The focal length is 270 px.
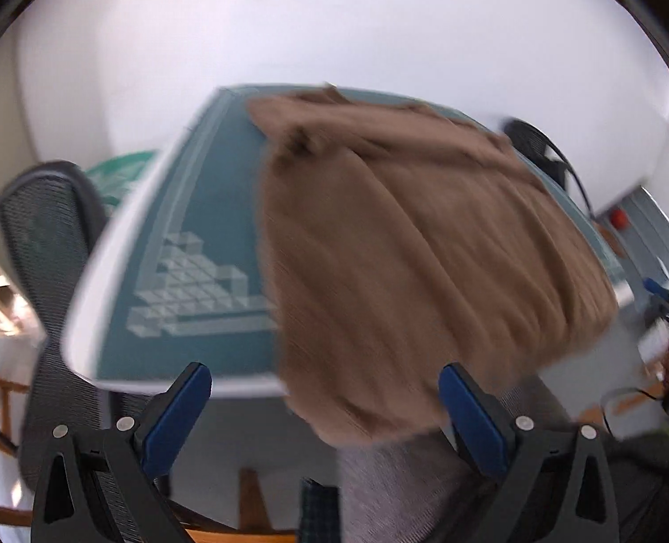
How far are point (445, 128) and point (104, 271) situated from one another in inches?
19.28

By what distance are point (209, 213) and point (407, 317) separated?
173 millimetres

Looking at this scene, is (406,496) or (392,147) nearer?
(406,496)

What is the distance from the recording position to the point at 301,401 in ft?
0.415

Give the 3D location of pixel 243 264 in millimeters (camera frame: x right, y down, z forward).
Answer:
(-61, -5, 175)

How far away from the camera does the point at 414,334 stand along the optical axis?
0.157 m

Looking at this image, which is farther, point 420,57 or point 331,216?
point 420,57

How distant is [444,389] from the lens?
99 mm

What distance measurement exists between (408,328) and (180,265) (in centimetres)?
15.6

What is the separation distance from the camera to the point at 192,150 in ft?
0.946

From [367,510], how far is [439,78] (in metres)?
0.995

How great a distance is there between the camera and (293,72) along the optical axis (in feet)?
1.948

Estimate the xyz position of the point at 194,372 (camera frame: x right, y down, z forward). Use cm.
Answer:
(-5.3, 3.8, 8.8)

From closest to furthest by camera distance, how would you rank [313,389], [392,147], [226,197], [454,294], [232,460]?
1. [313,389]
2. [454,294]
3. [226,197]
4. [392,147]
5. [232,460]

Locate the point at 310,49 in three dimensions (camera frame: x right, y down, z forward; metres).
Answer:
(-0.059, -0.597, 0.548)

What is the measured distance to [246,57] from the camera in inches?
20.86

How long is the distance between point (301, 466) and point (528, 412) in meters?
0.552

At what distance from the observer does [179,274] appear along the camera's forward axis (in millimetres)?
162

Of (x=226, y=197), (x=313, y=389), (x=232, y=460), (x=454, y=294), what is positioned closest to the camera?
(x=313, y=389)

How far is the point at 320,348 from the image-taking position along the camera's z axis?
143 millimetres

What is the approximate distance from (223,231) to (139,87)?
0.740 m

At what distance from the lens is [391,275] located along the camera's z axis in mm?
181

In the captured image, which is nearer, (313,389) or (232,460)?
(313,389)
